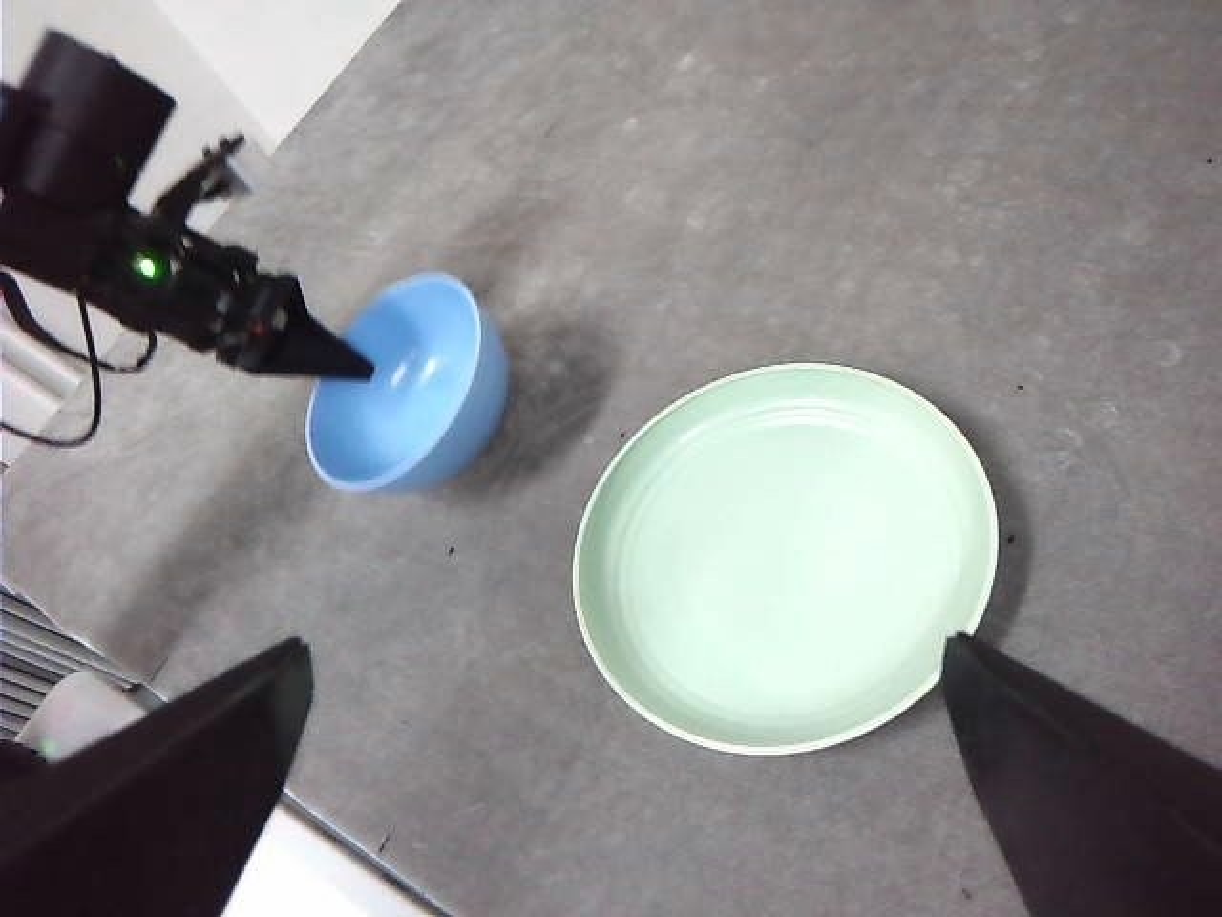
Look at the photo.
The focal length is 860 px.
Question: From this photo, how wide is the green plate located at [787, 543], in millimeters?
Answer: Just about 196 mm.

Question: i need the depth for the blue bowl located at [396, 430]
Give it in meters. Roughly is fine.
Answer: That's 0.54 m.

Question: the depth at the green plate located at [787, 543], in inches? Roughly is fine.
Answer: Roughly 16 in from the viewpoint.

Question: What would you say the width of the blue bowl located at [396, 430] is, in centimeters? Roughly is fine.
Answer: Around 13 cm, I'd say.

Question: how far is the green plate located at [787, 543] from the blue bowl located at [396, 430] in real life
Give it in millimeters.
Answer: 262 mm or so.

